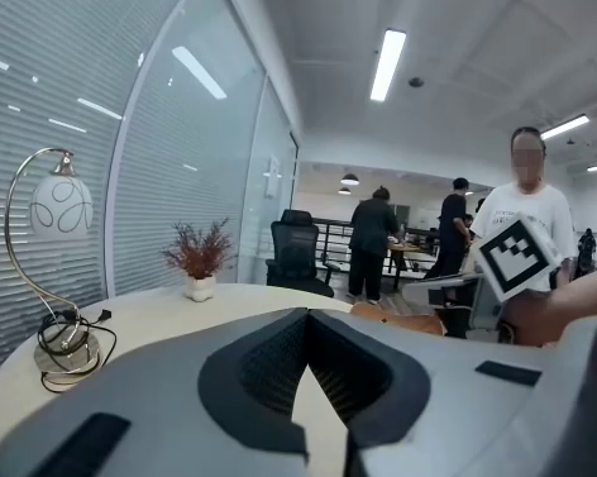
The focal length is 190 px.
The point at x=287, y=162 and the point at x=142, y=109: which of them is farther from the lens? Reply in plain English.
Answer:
That's the point at x=287, y=162.
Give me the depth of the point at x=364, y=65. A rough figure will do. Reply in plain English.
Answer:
Somewhere near 78 inches.
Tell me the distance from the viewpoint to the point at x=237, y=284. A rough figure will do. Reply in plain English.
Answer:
About 32 inches.
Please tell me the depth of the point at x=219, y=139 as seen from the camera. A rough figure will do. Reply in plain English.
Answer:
41 inches.
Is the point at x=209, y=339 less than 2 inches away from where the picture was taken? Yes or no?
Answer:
no
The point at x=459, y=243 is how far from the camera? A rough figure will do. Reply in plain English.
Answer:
The point at x=459, y=243 sits about 75 inches away.
